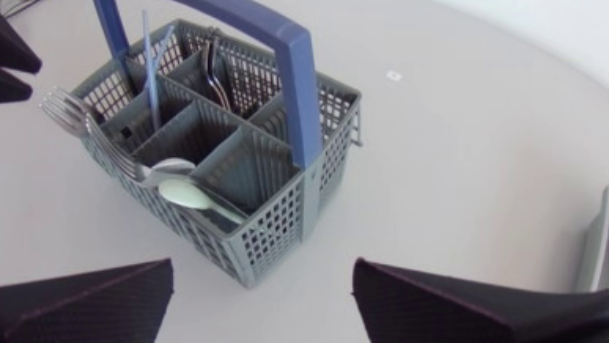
| depth at point (463, 210) | 341 mm. |
| point (290, 192) camera range | 231 mm. |
| point (68, 225) distance to camera | 322 mm. |
| distance camera to point (375, 296) | 96 mm. |
